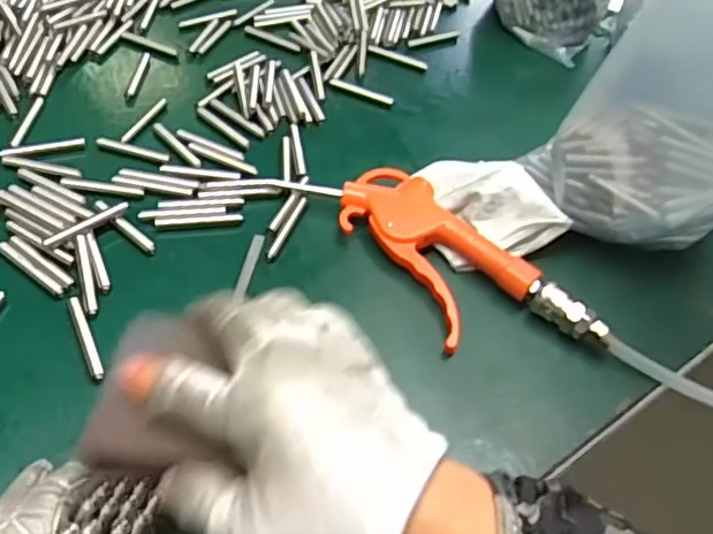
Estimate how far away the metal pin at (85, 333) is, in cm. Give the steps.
Edges: (71, 296), (99, 381)
Real span ≈ 5.2 cm
Apparent span = sqrt((99 - 71)^2 + (381 - 296)^2) = 89 px
Focal length ≈ 670 px
Distance from the camera = focal length * real span / apparent span = 670 * 5.2 / 89 = 39.1 cm
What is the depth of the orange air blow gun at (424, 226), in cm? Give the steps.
Edges: (372, 170), (604, 348)
Real span ≈ 19.4 cm
Apparent span = sqrt((604 - 372)^2 + (348 - 170)^2) = 292 px
Distance from the camera = focal length * real span / apparent span = 670 * 19.4 / 292 = 44.5 cm
